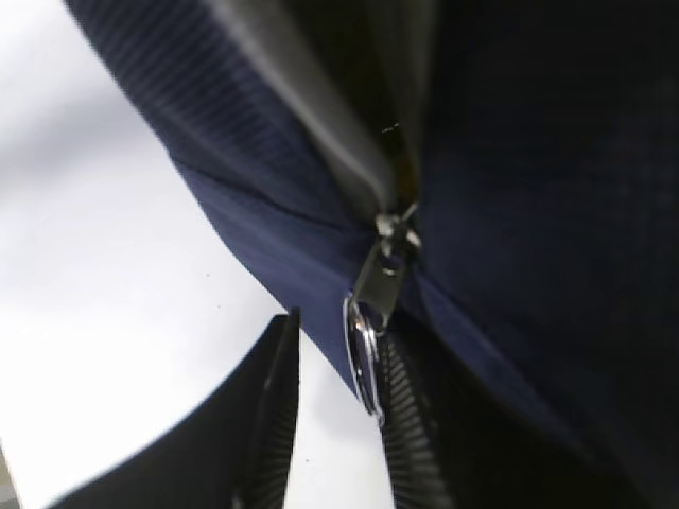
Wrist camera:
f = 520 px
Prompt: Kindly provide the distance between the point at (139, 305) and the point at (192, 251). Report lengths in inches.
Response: 1.1

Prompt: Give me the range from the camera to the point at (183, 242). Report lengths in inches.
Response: 8.4

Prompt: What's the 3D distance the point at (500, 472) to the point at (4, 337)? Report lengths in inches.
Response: 8.1

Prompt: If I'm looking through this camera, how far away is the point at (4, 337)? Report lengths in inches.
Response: 8.0

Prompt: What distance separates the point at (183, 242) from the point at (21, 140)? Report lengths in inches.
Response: 4.2

